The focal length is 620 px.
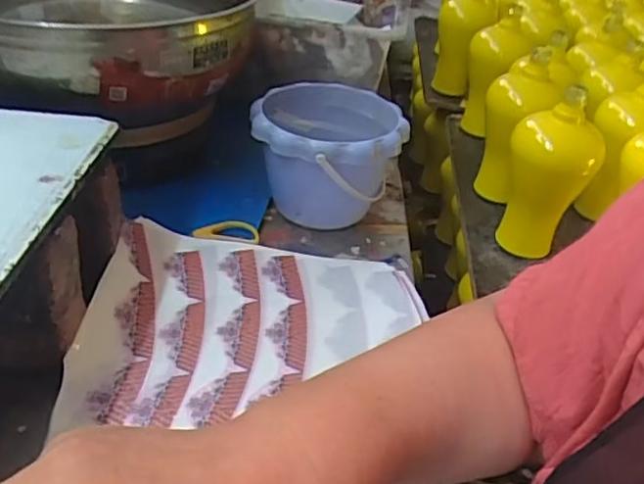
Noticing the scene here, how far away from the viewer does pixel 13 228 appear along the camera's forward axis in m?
0.386

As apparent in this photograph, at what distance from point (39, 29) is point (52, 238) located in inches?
7.58

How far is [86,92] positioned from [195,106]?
114 mm

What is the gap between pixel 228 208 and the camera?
690 millimetres

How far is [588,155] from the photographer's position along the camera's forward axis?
68.7 centimetres

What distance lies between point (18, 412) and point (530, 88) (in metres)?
0.673

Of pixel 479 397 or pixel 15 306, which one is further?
pixel 15 306

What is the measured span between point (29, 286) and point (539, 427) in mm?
326

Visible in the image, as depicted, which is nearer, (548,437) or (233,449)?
(233,449)

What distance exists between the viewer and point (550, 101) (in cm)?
81.6

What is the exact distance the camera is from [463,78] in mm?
1348

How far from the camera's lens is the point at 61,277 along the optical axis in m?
0.423

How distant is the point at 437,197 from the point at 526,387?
1.016 meters

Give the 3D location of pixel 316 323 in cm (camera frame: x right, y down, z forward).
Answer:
(-0.5, 7.1, 53.8)

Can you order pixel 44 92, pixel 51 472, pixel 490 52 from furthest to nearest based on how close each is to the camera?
1. pixel 490 52
2. pixel 44 92
3. pixel 51 472

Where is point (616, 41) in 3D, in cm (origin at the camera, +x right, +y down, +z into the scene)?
(46.1, -31.4, 97.1)

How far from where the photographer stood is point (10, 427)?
1.391 ft

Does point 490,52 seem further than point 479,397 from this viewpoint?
Yes

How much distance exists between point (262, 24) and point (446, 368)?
23.12 inches

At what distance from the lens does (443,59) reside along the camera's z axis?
1.271 metres

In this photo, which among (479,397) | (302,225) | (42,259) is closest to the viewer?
(479,397)

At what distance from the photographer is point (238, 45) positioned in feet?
2.056

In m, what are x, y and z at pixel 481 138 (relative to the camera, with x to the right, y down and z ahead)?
(0.279, -0.181, 1.086)
